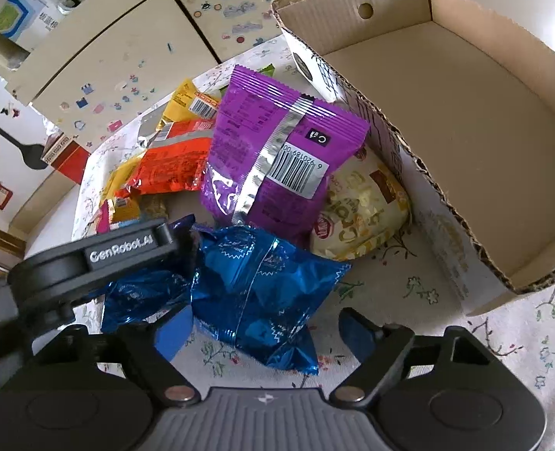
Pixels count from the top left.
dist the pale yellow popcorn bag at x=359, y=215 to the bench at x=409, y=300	2.3 inches
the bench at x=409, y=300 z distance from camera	5.9 inches
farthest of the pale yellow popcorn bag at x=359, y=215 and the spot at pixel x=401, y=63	The spot at pixel x=401, y=63
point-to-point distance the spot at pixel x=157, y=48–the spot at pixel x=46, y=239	39.4 inches
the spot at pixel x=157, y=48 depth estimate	12.1 inches
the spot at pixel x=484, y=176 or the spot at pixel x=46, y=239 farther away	The spot at pixel x=46, y=239
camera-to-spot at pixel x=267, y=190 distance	5.7 inches
